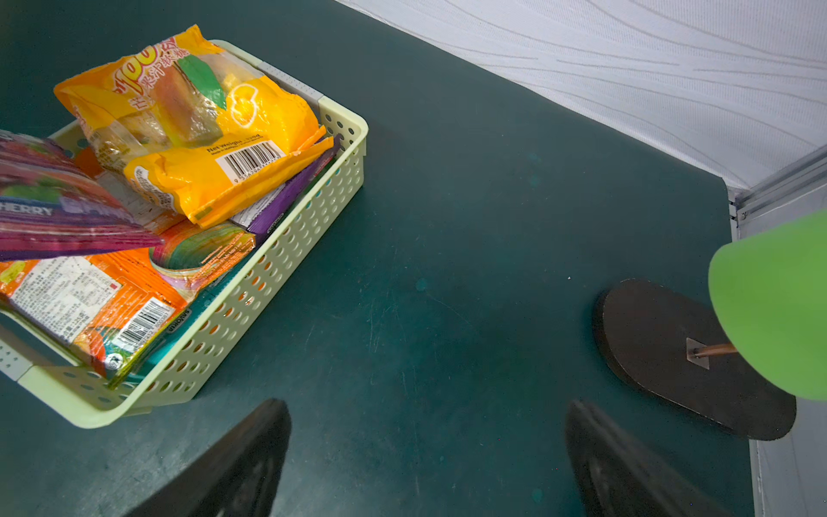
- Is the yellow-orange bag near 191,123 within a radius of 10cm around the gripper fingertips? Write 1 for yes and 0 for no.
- 0
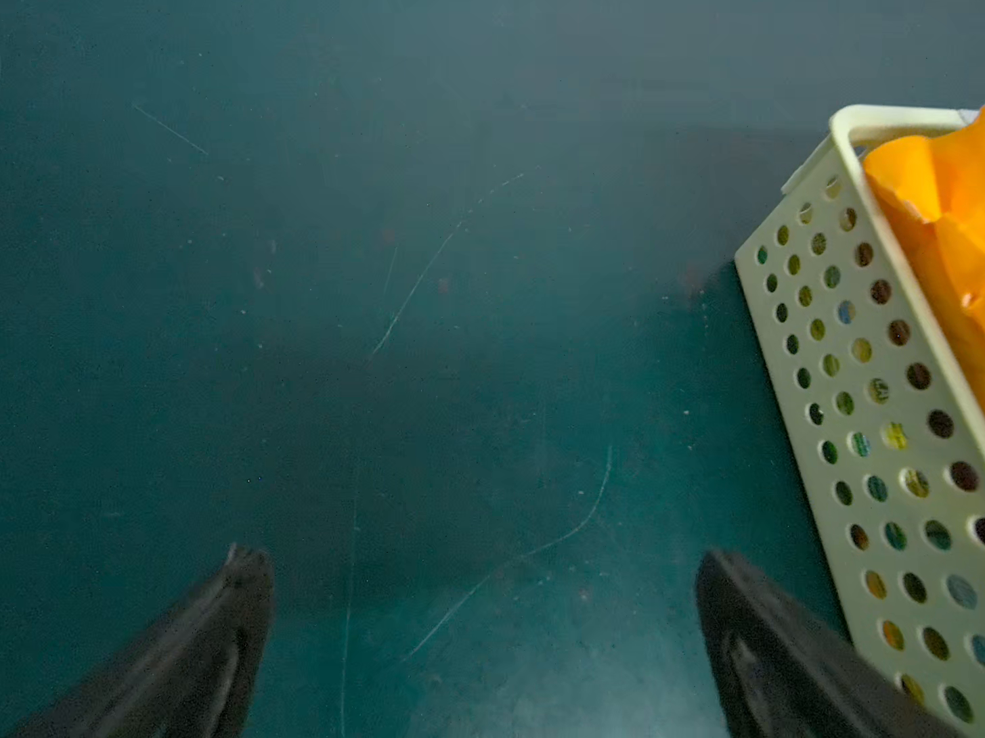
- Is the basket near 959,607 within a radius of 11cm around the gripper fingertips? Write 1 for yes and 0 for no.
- 0
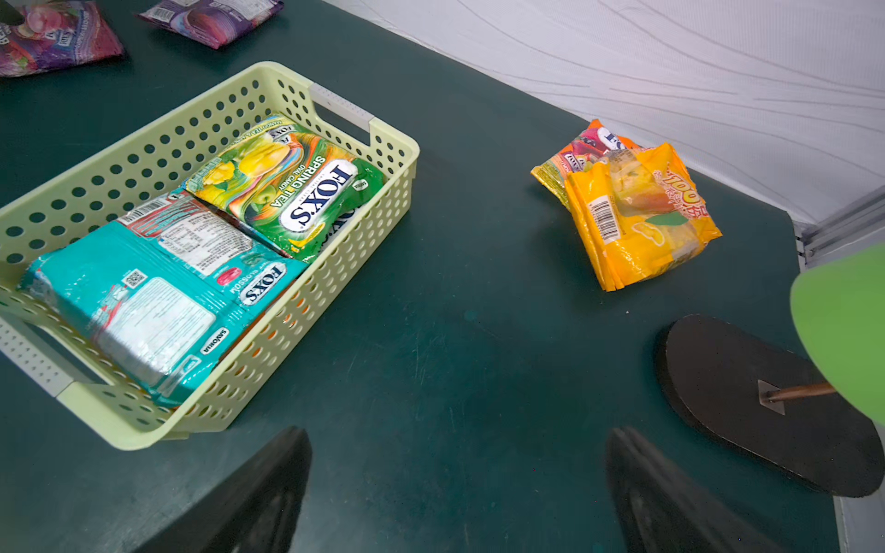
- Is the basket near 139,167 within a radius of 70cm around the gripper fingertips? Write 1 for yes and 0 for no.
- 1
